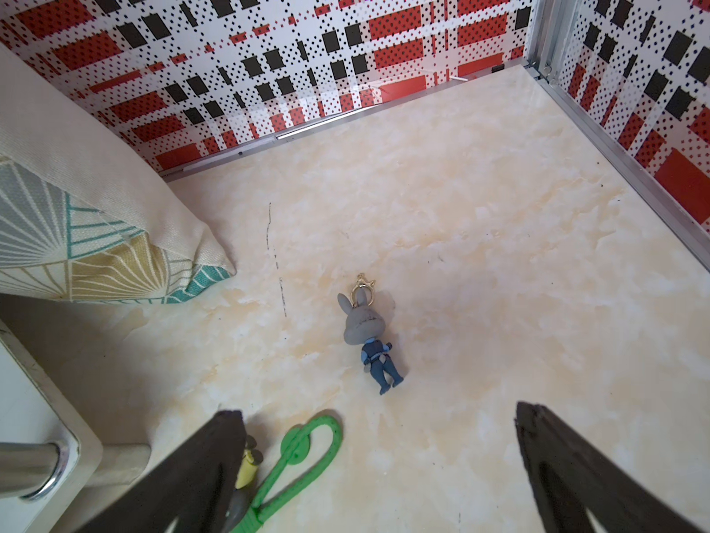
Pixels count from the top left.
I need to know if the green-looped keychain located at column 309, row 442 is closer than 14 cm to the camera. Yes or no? No.
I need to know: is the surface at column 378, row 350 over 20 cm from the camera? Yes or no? Yes.
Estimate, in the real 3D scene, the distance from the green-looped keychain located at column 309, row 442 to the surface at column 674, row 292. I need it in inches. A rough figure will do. 12 in.
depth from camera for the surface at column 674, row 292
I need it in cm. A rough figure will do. 21 cm.
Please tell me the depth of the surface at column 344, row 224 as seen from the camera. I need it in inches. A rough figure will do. 13 in.
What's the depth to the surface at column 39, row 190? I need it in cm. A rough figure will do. 21 cm.
